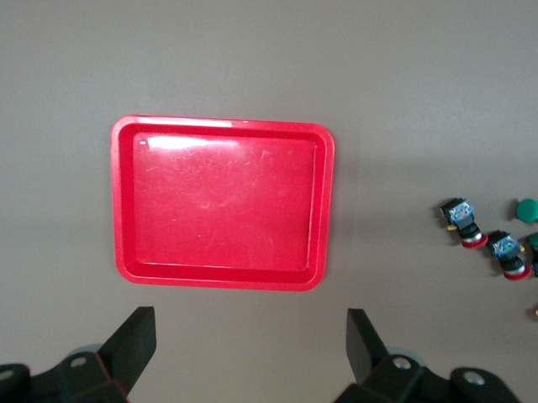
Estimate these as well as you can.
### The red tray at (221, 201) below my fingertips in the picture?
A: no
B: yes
A: no

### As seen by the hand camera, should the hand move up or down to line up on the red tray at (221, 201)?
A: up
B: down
A: up

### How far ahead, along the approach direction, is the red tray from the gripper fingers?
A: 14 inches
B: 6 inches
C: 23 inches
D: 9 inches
A: 14 inches

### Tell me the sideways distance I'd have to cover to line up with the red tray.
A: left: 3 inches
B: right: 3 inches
A: left: 3 inches

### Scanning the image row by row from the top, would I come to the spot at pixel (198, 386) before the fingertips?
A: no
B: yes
A: no

